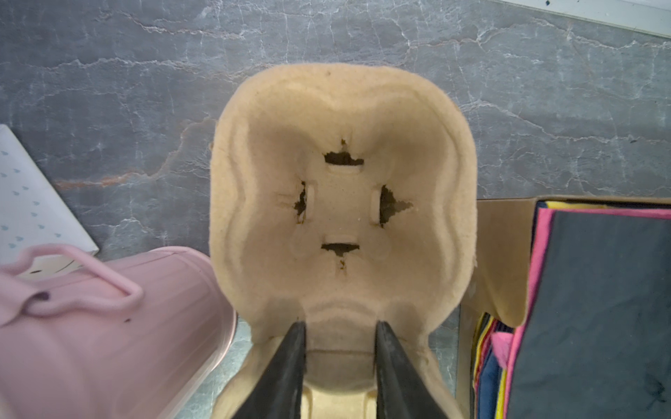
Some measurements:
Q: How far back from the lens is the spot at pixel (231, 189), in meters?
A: About 0.084 meters from the camera.
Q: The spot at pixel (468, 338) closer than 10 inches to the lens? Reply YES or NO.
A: YES
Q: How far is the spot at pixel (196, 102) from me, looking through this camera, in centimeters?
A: The depth is 17.5 centimeters.
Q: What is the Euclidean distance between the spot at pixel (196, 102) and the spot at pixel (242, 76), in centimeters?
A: I get 3.9 centimeters.
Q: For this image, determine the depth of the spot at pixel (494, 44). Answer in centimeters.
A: It's about 17.7 centimeters away.
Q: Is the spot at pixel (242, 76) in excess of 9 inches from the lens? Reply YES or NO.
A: NO
